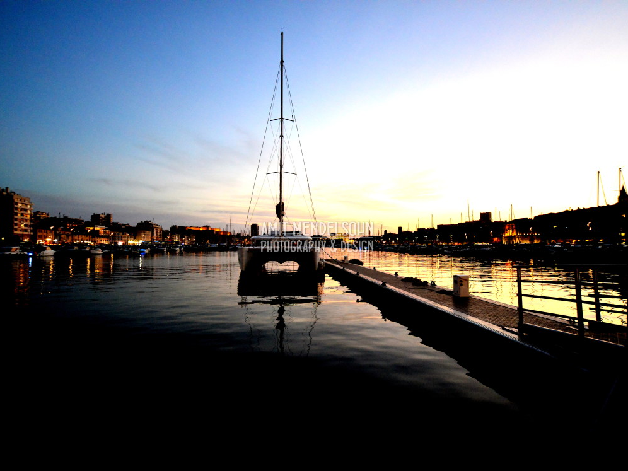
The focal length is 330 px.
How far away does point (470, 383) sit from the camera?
583 cm

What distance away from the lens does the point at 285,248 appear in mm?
21800

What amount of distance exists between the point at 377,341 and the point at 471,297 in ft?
16.4

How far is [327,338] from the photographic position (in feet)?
28.7

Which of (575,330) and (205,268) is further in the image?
(205,268)

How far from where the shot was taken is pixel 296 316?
38.2ft

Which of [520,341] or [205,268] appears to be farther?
[205,268]

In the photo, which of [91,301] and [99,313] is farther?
[91,301]

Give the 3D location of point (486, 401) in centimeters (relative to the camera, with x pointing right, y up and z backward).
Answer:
(267, -257, -511)

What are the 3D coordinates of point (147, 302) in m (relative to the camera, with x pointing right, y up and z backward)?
(-7.25, -2.91, -14.52)

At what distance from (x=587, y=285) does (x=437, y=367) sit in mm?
21923

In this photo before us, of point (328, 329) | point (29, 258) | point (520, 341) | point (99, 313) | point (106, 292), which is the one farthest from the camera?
point (29, 258)

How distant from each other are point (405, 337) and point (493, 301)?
3.81 m

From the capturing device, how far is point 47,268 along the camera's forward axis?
120 feet

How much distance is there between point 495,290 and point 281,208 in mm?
14893

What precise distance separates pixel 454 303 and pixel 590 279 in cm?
2658

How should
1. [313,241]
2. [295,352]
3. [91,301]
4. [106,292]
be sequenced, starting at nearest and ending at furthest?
[295,352], [91,301], [106,292], [313,241]

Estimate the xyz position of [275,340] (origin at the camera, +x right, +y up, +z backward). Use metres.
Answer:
(-0.99, -2.70, -8.51)

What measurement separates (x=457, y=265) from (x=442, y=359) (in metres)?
41.0

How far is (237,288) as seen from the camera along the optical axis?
19.7 meters

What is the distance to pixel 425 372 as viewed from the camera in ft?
20.9

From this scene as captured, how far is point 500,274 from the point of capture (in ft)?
99.8

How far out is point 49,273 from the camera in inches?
1182
